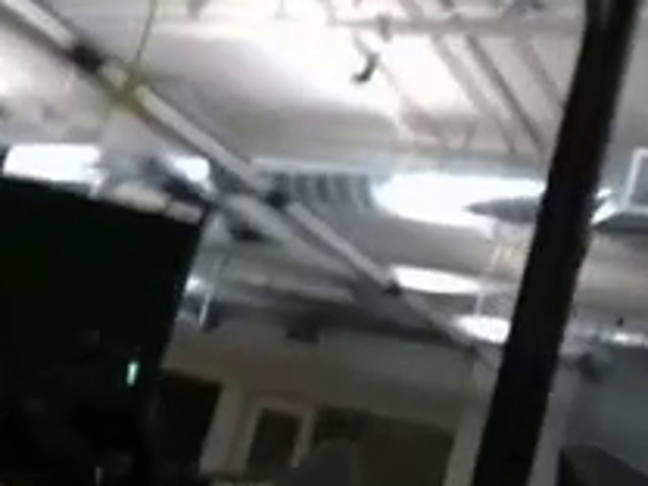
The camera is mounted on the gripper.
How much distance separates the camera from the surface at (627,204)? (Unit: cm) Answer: About 334 cm.
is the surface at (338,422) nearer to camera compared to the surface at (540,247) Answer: No.
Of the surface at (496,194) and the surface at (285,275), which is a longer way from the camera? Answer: The surface at (285,275).
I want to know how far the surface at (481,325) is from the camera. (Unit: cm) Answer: About 427 cm.
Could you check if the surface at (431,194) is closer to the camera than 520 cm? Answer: Yes.
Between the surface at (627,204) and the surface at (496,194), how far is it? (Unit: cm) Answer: About 51 cm.
